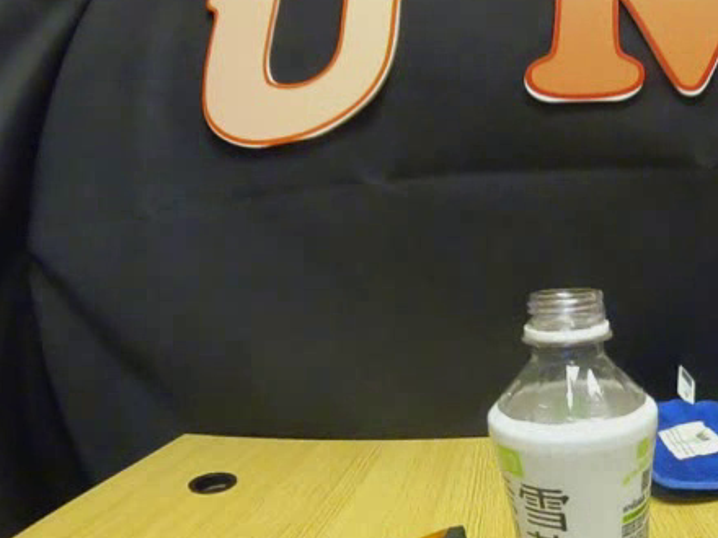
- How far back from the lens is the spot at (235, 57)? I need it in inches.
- about 24.4 inches
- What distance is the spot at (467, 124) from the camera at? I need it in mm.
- about 498 millimeters
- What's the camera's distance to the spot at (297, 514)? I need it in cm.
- about 43.5 centimeters
